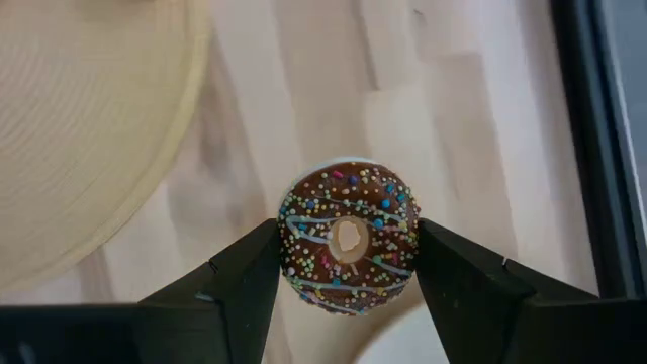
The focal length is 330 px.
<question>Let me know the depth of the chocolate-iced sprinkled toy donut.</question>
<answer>95 millimetres</answer>
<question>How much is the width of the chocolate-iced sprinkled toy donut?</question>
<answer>40 millimetres</answer>
